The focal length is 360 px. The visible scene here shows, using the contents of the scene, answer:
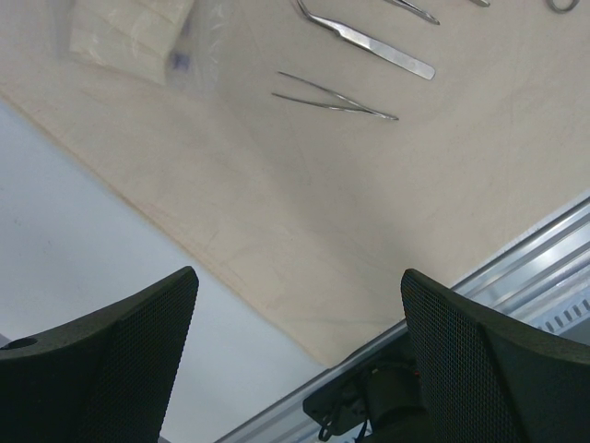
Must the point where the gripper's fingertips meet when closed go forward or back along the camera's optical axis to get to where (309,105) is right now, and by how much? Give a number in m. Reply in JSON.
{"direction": "forward", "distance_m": 0.134}

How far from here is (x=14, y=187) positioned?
296mm

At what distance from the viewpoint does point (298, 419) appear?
425mm

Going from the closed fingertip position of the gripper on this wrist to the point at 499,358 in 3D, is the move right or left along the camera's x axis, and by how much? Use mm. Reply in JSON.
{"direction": "right", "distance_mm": 43}

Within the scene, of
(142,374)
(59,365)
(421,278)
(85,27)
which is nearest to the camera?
(59,365)

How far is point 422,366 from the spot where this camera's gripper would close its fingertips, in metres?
0.058

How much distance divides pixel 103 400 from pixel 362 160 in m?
0.262

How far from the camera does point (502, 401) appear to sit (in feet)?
0.242

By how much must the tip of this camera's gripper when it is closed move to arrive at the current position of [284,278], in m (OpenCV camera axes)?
(-0.015, 0.032, 0.197)

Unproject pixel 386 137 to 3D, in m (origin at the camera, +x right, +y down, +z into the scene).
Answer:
(0.071, -0.072, 0.297)

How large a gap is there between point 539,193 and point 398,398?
0.759ft

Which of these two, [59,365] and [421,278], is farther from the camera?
[421,278]

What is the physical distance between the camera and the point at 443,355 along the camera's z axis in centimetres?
10.4

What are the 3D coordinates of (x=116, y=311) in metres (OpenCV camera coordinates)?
(-0.049, 0.023, 0.094)

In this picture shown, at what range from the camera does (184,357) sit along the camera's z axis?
0.380 m

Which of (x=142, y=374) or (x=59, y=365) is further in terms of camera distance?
(x=142, y=374)

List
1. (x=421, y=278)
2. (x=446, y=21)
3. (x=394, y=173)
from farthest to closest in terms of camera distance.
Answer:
1. (x=394, y=173)
2. (x=446, y=21)
3. (x=421, y=278)

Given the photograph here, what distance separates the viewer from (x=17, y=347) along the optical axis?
0.218ft

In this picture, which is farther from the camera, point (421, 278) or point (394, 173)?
point (394, 173)

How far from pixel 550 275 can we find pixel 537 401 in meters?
0.370

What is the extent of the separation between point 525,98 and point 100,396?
0.342m

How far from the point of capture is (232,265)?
0.336 metres

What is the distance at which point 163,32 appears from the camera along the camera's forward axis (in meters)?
0.238

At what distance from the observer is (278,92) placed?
278 mm

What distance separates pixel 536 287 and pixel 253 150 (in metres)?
0.318

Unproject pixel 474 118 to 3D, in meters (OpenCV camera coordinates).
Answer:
(0.143, -0.087, 0.295)

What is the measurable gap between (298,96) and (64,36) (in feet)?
0.563
